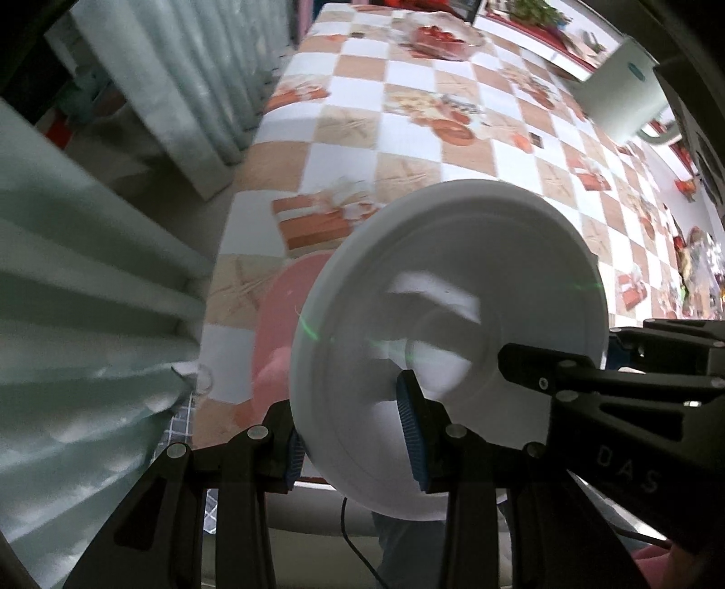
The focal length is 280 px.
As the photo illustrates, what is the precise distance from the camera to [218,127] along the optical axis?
668 millimetres

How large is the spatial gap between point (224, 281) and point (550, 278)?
212 mm

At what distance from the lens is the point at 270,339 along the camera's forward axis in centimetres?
18.9

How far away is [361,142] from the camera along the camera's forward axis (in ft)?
0.72

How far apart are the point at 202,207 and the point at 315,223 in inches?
33.40

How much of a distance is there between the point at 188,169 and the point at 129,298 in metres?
0.47

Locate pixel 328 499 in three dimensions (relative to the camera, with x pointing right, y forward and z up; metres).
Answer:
(-0.084, 0.689, -0.574)

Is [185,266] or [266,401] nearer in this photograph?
[266,401]

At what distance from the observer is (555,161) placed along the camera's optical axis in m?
0.24

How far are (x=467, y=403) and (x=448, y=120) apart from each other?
26.9 cm

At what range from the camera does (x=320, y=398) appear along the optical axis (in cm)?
9.1

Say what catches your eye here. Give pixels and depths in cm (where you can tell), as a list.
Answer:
- white plate (453, 317): 14.5 cm
- white mug (627, 97)

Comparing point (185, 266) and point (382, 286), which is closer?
point (382, 286)

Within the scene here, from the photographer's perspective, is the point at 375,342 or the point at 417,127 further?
the point at 417,127

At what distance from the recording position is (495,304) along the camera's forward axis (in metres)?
0.14

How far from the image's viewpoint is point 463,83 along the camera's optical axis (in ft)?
0.81

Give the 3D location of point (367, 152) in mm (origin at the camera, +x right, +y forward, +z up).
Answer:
(10, 218, 137)

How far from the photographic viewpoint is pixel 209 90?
21.46 inches
